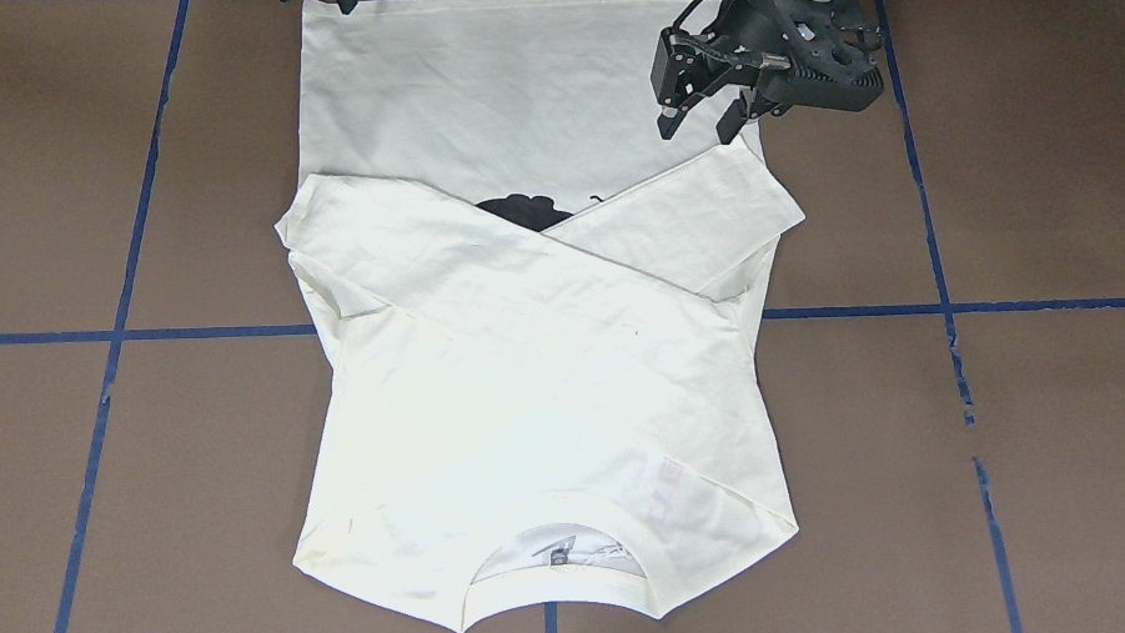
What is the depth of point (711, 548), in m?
0.752
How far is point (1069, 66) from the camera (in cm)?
98.8
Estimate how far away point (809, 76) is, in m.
0.549
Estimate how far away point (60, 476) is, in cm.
75.6
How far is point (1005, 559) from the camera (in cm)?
75.8
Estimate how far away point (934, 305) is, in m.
0.858
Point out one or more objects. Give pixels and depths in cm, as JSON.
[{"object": "cream long-sleeve cat shirt", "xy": [533, 348], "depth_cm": 81.6}]
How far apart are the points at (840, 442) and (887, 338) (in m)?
0.115
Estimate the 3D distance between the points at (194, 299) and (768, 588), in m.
0.593
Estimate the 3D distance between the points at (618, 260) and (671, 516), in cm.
24.4
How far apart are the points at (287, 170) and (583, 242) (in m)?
0.315
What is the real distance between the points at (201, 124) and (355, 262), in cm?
23.8
